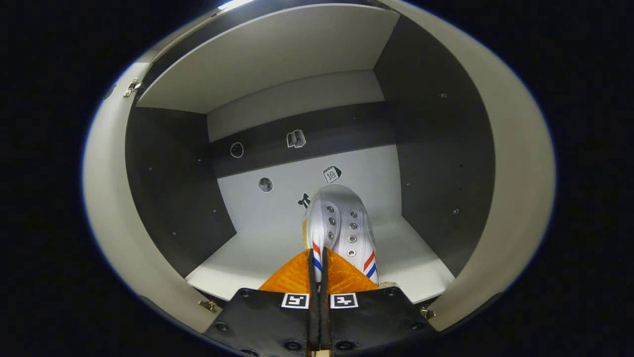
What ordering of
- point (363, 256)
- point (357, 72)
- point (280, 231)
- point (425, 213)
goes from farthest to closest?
point (280, 231) > point (357, 72) > point (425, 213) > point (363, 256)

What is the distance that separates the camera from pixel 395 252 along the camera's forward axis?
0.237 metres

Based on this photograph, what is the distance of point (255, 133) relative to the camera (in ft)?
1.106

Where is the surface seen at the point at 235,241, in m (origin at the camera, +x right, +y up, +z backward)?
(-0.228, -0.185, -0.362)

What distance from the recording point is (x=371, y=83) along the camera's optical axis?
0.284m

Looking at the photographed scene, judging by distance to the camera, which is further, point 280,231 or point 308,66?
point 280,231

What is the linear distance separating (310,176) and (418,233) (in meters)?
0.278

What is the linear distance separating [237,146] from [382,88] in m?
0.381

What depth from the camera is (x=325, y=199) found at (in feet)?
0.574

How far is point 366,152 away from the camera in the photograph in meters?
0.328

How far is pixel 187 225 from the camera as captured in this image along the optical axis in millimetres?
244

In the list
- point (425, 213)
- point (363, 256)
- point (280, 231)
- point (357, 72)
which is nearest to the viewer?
point (363, 256)

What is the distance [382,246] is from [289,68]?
45.1 cm

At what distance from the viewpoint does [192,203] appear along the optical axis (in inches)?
10.95

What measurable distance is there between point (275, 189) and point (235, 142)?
172 millimetres

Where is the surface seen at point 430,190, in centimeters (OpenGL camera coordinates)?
(18.2, -1.4, -20.9)

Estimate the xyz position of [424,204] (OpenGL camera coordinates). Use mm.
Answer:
(191, -44, -237)

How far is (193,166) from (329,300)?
0.407m

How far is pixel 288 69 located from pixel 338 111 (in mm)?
158

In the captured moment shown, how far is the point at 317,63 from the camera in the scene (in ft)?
0.782

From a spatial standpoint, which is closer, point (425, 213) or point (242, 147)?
point (425, 213)

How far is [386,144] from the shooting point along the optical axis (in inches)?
12.59

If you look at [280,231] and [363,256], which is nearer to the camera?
[363,256]
